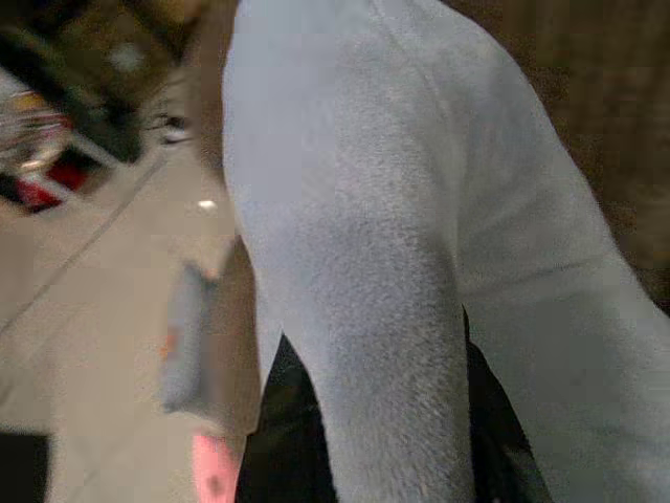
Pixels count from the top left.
[INFO] the fabric seen at (366, 263) depth: 61 mm
[INFO] farther of the spot at pixel (299, 161) and the spot at pixel (607, 58): the spot at pixel (607, 58)
[INFO] the spot at pixel (607, 58) ↔ the fabric seen at (366, 263) distance: 345 mm
[INFO] depth at the spot at pixel (374, 203): 63 mm
[INFO] distance from the spot at pixel (527, 261) to the spot at pixel (619, 47): 278 mm
[INFO] camera depth of the spot at pixel (619, 47): 300 mm
[INFO] more distant of the spot at pixel (527, 261) / the spot at pixel (315, 339): the spot at pixel (527, 261)
[INFO] distance camera to the spot at pixel (308, 274): 64 mm
